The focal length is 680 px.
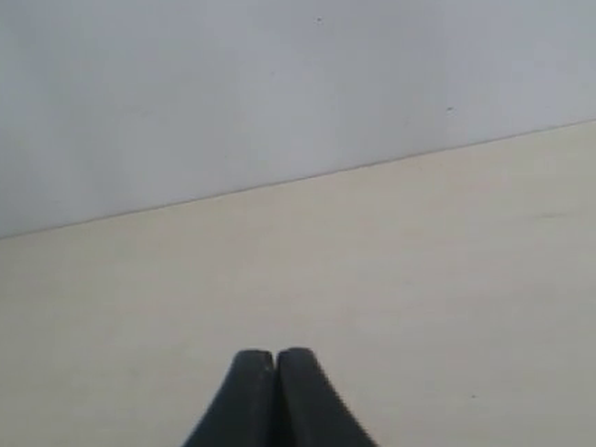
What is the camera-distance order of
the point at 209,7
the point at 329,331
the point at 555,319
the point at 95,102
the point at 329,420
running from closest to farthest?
the point at 329,420, the point at 555,319, the point at 329,331, the point at 209,7, the point at 95,102

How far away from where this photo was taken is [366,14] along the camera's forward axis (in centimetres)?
62.8

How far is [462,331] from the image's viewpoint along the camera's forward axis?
486 mm

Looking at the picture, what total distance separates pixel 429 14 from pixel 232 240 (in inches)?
11.33

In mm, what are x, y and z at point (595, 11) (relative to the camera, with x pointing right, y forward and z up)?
(251, 592, 180)

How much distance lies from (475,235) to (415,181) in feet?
0.381

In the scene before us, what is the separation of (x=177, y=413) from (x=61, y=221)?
0.442 metres

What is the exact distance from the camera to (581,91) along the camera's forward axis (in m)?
0.638

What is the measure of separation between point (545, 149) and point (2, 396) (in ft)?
1.784

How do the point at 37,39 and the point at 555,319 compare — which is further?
the point at 37,39

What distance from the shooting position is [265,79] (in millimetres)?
688

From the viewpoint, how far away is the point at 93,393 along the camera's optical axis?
568 millimetres

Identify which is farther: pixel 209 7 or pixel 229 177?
pixel 229 177

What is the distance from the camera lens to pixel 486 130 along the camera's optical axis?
67.9cm

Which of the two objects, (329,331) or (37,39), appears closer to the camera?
(329,331)

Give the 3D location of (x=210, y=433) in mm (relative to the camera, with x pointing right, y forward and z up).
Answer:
(-11, 88, -27)

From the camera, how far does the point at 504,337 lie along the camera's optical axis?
0.468 meters

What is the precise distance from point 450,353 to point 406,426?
0.213 ft

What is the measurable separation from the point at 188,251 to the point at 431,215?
0.834ft

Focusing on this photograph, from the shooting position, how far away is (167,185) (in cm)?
80.1

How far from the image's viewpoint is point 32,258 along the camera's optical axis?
0.823 metres

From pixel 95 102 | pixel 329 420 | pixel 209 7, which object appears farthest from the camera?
pixel 95 102

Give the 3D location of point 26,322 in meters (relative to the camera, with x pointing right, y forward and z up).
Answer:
(-0.283, 0.703, -0.103)
